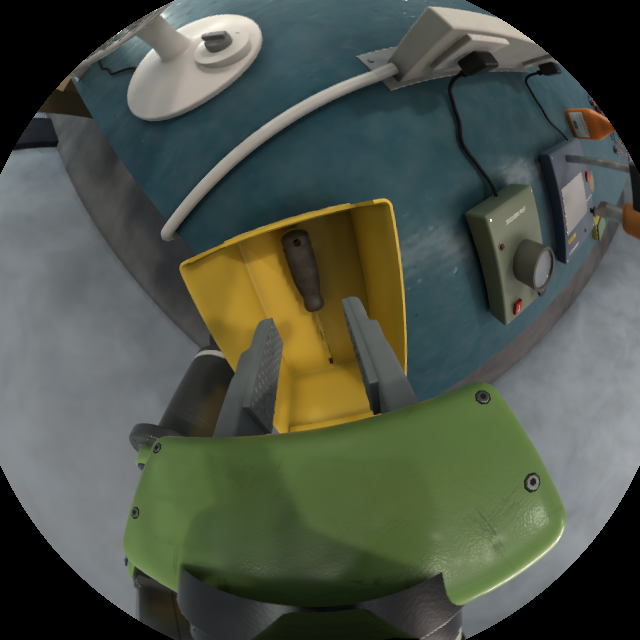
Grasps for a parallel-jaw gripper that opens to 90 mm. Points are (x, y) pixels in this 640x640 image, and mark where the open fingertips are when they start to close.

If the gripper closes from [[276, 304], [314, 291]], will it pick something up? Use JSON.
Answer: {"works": false, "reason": "finger_hits_object"}

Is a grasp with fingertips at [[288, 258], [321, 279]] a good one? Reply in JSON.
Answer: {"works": false, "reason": "finger_hits_object"}

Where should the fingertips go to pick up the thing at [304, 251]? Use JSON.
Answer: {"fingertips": [[284, 274], [326, 262]]}

